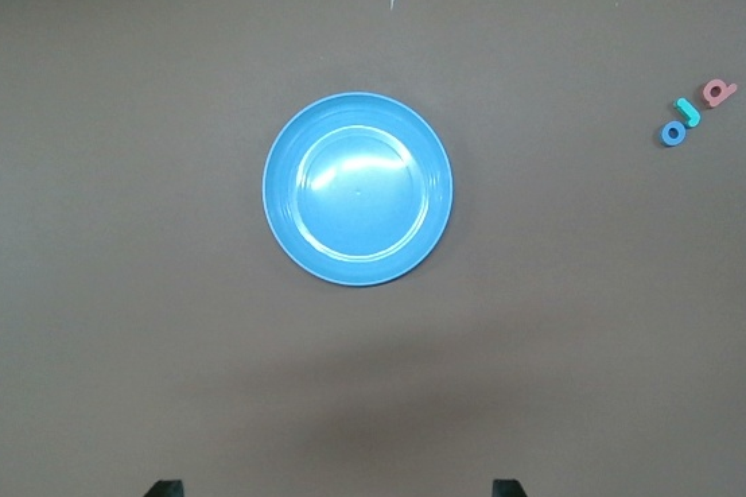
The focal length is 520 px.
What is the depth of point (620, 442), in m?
0.59
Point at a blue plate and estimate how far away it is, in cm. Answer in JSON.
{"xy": [358, 174], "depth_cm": 55.5}
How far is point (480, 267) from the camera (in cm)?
57.0
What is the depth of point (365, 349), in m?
0.58
